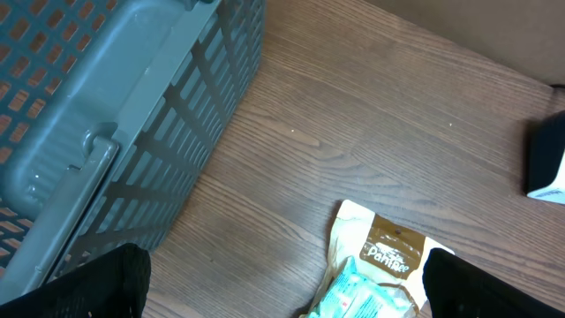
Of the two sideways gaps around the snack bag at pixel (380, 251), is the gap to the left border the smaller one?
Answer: No.
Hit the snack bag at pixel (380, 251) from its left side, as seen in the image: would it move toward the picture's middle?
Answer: No.
